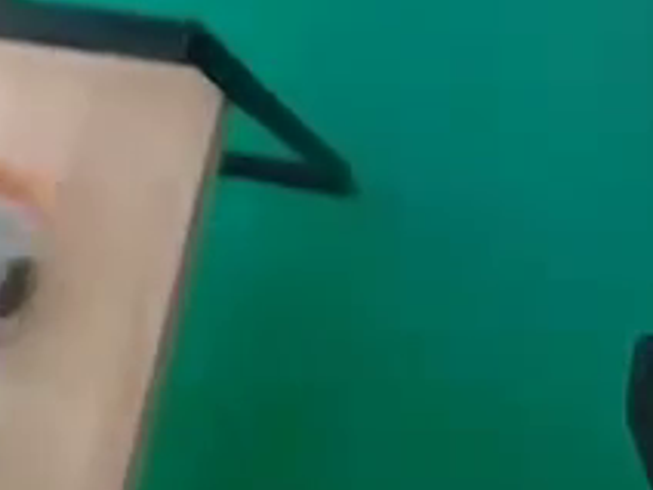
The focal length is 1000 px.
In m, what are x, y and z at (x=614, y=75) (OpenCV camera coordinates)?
(0.108, -0.065, 0.392)

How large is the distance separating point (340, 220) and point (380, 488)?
10.5cm

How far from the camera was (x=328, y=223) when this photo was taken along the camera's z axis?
0.406m

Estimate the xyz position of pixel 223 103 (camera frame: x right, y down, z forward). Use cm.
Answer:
(-2.8, -3.8, 26.5)

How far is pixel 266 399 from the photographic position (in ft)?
1.319

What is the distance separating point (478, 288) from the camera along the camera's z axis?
390 mm

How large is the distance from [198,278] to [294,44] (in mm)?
107

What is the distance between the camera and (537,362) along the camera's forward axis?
0.382 m

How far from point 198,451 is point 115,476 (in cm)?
14.7

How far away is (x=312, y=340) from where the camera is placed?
15.81 inches

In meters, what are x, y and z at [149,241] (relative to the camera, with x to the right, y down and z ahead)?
(-0.048, -0.001, 0.263)

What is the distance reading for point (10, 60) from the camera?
0.280 metres

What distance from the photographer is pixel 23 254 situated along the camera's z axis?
263 millimetres

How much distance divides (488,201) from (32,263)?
192mm

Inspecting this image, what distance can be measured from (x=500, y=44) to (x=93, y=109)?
7.54 inches

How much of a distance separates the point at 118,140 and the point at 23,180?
31mm

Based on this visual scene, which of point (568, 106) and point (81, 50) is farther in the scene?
point (568, 106)

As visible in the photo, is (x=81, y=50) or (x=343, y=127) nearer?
(x=81, y=50)

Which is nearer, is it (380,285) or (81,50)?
(81,50)

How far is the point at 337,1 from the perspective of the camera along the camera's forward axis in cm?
42.0

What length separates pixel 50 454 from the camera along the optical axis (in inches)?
10.34
